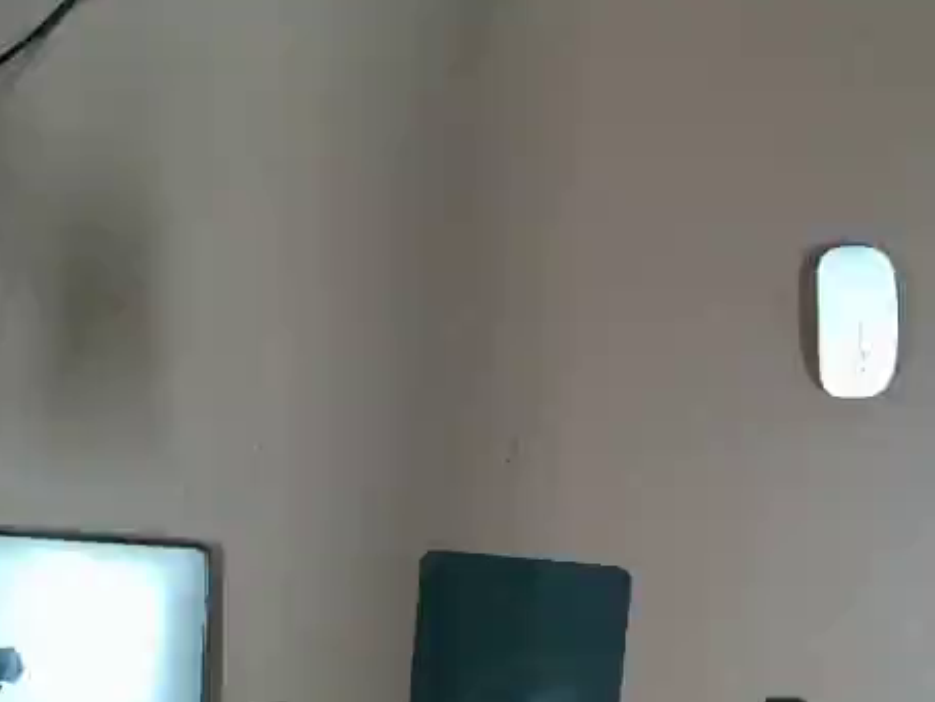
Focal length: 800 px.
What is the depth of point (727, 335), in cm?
60.6
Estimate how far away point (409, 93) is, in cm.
59.7
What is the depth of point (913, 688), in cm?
62.0
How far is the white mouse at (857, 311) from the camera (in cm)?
59.3
